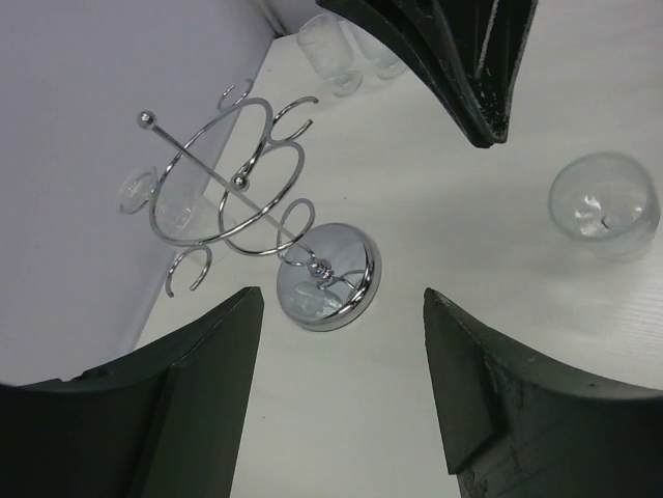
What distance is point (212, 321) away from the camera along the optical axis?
0.362 ft

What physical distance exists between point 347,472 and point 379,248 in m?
0.26

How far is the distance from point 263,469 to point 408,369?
0.20 meters

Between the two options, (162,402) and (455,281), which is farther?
(455,281)

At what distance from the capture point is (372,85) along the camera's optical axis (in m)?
0.66

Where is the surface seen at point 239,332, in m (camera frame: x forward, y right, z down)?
(0.122, -0.029, 0.025)

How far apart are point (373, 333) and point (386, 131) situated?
0.30 meters

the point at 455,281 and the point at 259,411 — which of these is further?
the point at 259,411

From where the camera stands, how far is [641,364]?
0.34 meters

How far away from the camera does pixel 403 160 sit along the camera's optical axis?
22.17 inches

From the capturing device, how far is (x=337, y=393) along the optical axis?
45.8 centimetres

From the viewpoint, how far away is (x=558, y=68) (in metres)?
0.51

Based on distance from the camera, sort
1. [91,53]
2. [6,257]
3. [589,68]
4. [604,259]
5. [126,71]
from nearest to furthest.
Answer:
[604,259], [589,68], [6,257], [91,53], [126,71]

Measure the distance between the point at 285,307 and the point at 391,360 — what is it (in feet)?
0.52

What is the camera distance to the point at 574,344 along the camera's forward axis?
36.8 centimetres

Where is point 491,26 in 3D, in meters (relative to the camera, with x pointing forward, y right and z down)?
(0.197, 0.076, -0.109)

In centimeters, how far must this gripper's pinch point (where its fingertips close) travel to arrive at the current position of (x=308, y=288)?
37.1

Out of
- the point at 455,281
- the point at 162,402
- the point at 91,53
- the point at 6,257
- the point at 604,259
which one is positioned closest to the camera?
the point at 162,402

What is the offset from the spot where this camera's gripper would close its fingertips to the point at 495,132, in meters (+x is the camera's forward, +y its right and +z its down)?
(0.063, 0.083, -0.081)

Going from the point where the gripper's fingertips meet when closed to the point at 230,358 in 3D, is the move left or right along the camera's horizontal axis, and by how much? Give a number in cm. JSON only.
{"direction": "left", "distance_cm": 3.0}

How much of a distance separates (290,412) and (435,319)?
39.7cm

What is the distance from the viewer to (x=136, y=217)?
680mm

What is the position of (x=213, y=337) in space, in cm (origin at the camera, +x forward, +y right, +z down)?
(9.9, -3.0, 2.1)

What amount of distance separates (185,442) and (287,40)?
3.013ft

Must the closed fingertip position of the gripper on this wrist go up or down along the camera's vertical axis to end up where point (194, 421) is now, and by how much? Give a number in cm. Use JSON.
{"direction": "down", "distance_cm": 1.8}

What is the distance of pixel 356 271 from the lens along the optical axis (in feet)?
1.63

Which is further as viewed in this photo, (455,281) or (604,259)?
(455,281)
